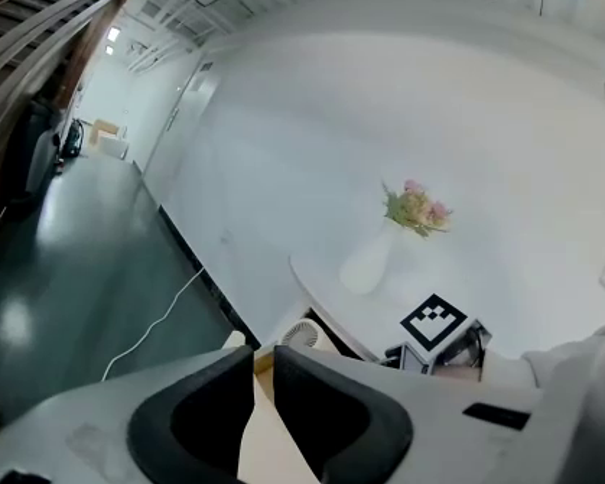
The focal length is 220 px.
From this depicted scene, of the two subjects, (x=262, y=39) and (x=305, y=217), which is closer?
(x=305, y=217)

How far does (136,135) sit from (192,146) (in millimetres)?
2676

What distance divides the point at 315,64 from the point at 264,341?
1782 millimetres

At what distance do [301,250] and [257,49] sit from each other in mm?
1944

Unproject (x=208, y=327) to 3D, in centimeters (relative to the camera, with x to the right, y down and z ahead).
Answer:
(-50.8, 48.2, 109.1)

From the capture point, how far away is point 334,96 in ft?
3.775

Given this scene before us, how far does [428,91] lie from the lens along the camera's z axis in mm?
891

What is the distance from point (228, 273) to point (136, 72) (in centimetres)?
608.2

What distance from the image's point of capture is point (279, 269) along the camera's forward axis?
1.160 meters

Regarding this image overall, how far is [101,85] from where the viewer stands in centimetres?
304.1

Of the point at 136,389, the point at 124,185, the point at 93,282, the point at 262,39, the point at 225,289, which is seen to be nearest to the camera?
the point at 136,389

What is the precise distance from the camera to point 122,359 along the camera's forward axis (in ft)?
2.006

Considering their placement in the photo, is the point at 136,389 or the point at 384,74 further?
the point at 384,74

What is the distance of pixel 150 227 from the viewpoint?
165.4 centimetres

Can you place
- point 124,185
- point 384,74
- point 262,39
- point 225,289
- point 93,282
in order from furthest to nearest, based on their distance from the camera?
point 124,185 → point 262,39 → point 225,289 → point 384,74 → point 93,282

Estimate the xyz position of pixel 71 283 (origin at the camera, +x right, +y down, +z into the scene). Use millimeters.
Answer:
(-1089, 211, 681)

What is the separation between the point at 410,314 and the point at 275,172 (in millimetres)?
1201

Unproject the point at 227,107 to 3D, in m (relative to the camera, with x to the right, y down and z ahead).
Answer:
(-0.625, -1.207, 1.676)

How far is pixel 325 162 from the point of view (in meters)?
1.124

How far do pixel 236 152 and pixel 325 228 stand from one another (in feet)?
3.123

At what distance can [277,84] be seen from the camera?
1.399 meters

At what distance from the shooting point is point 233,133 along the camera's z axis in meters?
1.561

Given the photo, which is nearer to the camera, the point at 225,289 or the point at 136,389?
the point at 136,389
